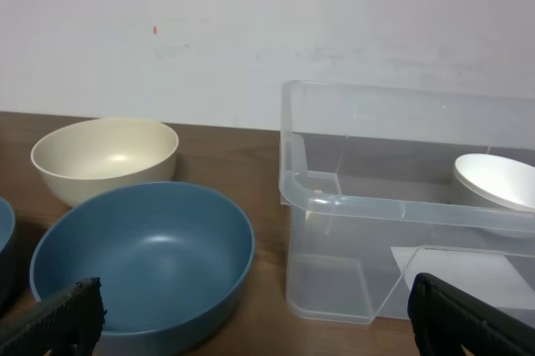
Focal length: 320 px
Along the gripper's pointing direction, would the white bowl at (515, 183) lie beyond a 7 inches advance?
yep
does the gripper need to shift left to line up with the white bowl at (515, 183)
nope
